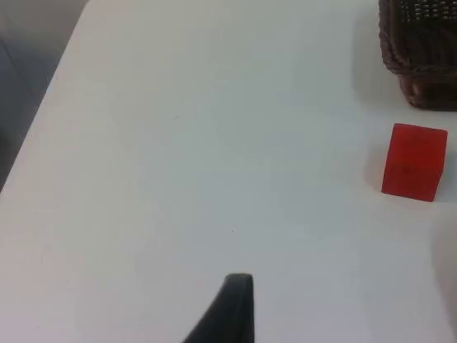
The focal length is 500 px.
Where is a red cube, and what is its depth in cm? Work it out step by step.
Position in the image: (414, 162)
Endpoints: (409, 197), (421, 126)
Apparent size = √((421 − 409)² + (197 − 126)²) = 72 px
Actual size ≈ 6.7 cm
Depth = focal length × actual size / apparent size = 500 × 6.7 / 72 = 46.5 cm
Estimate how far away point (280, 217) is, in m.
0.478
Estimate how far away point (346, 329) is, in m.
0.405
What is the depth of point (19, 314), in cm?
43.5
